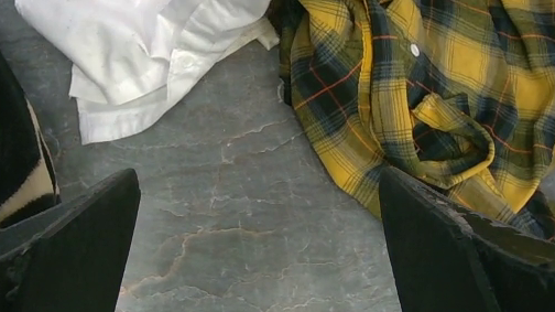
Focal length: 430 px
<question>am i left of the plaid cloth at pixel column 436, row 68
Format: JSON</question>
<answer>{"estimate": true}</answer>
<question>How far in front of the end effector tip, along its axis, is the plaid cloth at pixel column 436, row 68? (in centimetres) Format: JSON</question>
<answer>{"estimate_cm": 22.8}</answer>
